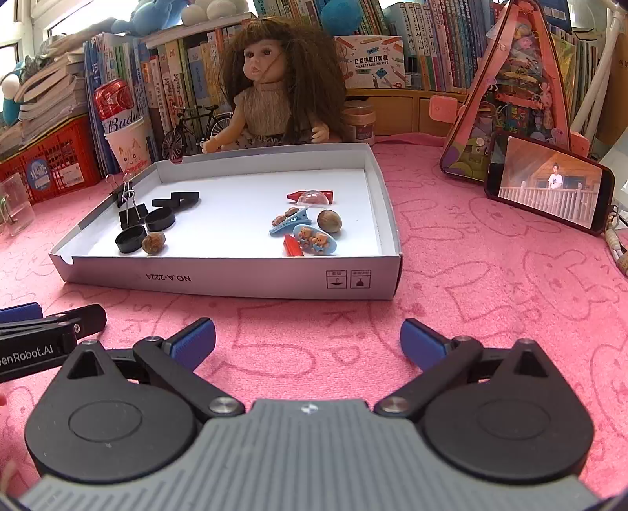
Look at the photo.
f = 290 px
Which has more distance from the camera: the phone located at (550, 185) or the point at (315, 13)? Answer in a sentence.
Of the pair the point at (315, 13) and the phone located at (550, 185), the one farther out is the point at (315, 13).
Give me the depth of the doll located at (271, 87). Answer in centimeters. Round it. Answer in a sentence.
The estimated depth of the doll located at (271, 87) from the camera is 36 centimeters.
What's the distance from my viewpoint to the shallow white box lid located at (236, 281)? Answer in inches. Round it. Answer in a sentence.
The depth of the shallow white box lid located at (236, 281) is 7 inches.
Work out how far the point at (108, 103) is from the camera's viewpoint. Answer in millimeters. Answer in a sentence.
The range from the camera to the point at (108, 103) is 350 millimeters.
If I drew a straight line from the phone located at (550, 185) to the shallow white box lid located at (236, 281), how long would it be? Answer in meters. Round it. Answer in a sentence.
The distance separating the phone located at (550, 185) and the shallow white box lid located at (236, 281) is roughly 0.33 meters.
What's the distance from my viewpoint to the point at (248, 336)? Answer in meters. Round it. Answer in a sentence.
The camera sees the point at (248, 336) at a depth of 0.17 meters.
